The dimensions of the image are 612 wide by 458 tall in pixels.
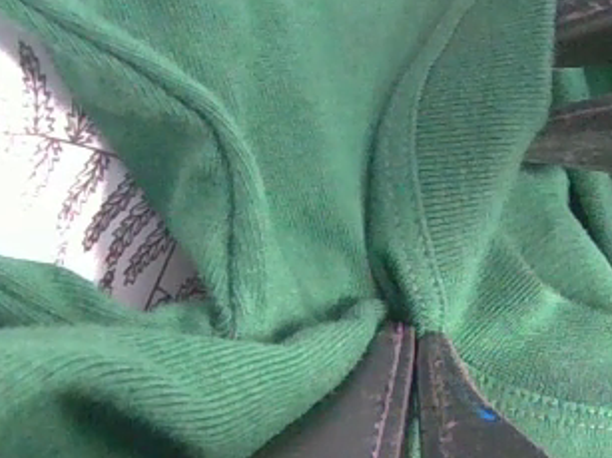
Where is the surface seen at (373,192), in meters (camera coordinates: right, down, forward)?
(0.013, -0.007, 0.142)

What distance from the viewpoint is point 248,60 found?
115 mm

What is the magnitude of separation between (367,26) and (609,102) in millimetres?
45

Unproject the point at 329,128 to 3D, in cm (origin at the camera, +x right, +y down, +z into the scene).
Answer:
(0.4, -1.6, 12.9)

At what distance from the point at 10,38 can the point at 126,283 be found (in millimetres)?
32

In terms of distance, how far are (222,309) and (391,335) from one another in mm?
49

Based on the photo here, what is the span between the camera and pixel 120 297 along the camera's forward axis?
0.337 feet

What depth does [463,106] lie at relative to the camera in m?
0.14

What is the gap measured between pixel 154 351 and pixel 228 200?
0.085 feet

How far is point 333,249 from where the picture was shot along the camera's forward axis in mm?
131

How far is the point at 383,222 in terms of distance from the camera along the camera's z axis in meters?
0.14

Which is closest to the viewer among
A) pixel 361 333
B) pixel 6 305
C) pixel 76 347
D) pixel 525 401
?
pixel 76 347

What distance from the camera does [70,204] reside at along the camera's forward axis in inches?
3.82

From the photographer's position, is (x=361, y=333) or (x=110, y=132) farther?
(x=361, y=333)

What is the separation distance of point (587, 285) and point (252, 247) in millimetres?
104

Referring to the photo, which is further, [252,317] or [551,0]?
[551,0]

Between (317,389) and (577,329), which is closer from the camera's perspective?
(317,389)

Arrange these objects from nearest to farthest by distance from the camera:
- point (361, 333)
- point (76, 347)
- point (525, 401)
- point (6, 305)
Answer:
1. point (76, 347)
2. point (6, 305)
3. point (361, 333)
4. point (525, 401)

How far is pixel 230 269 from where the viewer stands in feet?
0.30

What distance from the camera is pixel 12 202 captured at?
0.301 ft

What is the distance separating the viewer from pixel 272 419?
0.277 feet

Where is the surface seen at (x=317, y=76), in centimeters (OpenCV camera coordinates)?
(0.2, -2.4, 12.7)

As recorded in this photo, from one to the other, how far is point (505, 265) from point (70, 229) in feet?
0.30
